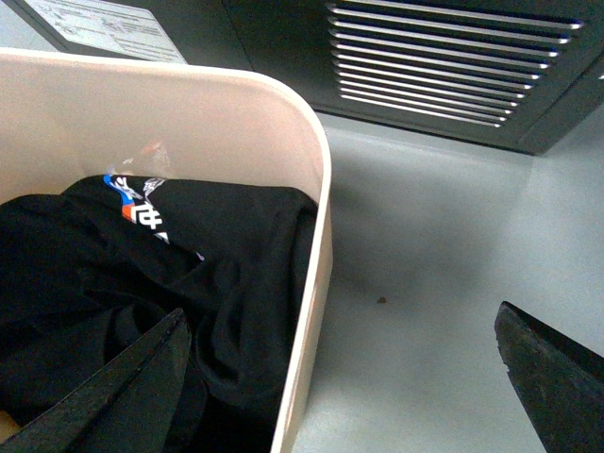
Camera-to-spot at pixel 412,66 range?
a) 0.274 m
b) 0.424 m
a
Is the spot at pixel 444,186 less than 0.2 m out from the lens?
a) Yes
b) No
b
camera to the spot at pixel 274,105 distance pls
a) 0.174 m
b) 0.316 m
a
Tell me the distance between the spot at pixel 444,186 and the spot at pixel 274,105.
a) 0.060 m
b) 0.121 m
c) 0.484 m
d) 0.242 m
d
is the camera less than 0.2 m away from the spot at pixel 186,26
a) Yes
b) No
b
Given 0.2 m, is the spot at pixel 212,351 nearer the camera than that?
a) Yes
b) No
b
If I'm looking through this camera, how far away is the spot at pixel 82,327?
a) 0.287 m
b) 0.410 m
a
Checking: how far is the spot at pixel 391,192 from my camera right now?
a) 0.524 m
b) 0.369 m
b
